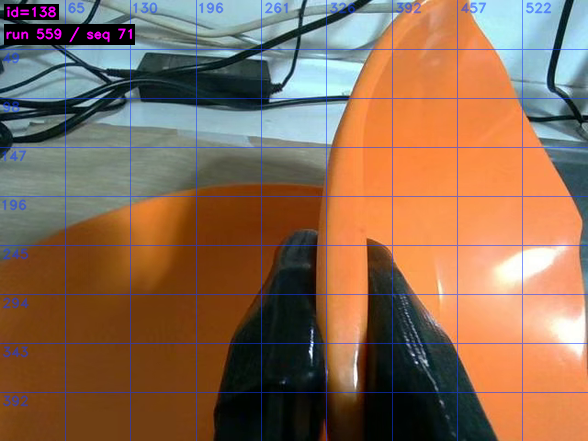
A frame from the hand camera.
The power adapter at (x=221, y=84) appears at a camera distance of 38.1cm.
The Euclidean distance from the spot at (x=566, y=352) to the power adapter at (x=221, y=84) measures 35.4cm.
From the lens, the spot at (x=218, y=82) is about 38.0cm away.
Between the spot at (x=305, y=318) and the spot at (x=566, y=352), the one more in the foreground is the spot at (x=305, y=318).
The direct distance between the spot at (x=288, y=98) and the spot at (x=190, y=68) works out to 10.8cm.
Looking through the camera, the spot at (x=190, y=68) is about 36.9cm away.
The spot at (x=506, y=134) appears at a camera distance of 17.5cm.
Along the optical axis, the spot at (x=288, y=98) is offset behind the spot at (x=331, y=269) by 35.0cm.
